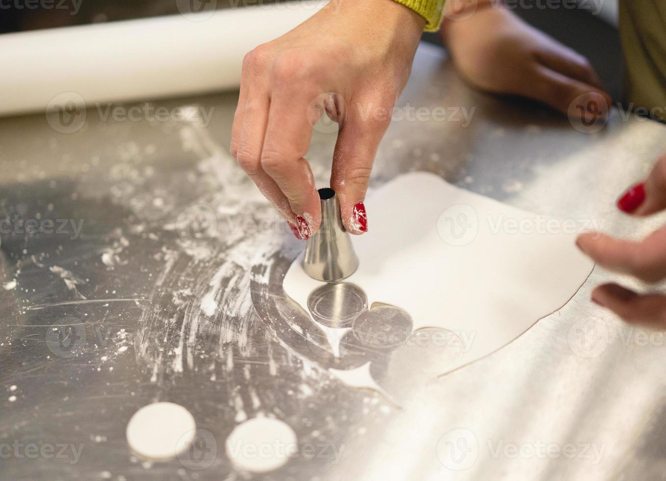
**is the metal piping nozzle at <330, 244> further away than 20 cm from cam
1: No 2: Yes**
2

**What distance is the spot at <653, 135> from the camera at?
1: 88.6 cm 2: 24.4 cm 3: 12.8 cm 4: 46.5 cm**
4

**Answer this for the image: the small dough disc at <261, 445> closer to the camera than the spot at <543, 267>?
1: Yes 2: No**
1

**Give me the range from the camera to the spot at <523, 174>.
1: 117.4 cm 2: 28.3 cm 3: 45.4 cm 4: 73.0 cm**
3

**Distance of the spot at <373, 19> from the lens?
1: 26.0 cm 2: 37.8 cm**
2

